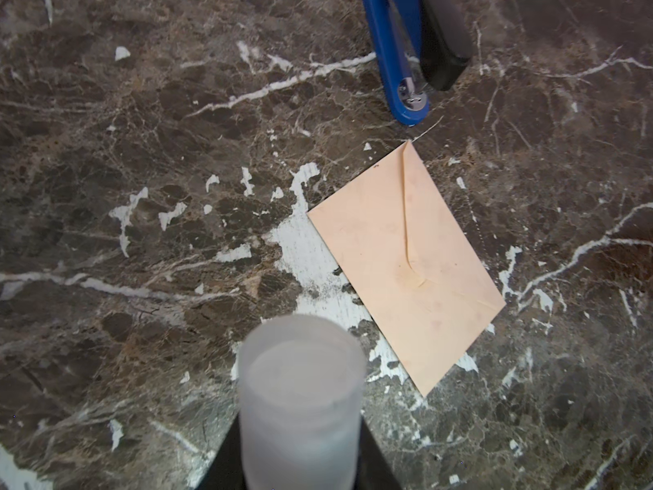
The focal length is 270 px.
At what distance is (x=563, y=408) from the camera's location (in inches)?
10.82

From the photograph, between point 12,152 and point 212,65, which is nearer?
point 12,152

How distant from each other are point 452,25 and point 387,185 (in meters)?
0.108

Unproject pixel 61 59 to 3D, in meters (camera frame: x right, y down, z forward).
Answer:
(-0.172, -0.113, 0.160)

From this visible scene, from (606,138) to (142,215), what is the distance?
0.479 m

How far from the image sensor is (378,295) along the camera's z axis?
0.219 m

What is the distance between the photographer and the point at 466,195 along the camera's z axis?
0.870 ft

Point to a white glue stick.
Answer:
(299, 403)

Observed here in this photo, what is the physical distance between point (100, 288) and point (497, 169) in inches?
13.37

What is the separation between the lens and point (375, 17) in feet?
0.792

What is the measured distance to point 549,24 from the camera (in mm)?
338

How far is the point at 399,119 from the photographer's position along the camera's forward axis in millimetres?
246

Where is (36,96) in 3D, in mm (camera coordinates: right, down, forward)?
(-182, -88, 152)

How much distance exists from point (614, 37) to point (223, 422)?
0.578 meters

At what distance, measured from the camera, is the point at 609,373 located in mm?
302

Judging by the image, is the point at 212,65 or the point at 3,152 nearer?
the point at 3,152

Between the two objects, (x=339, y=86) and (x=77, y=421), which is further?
(x=339, y=86)

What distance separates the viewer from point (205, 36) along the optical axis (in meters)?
0.195
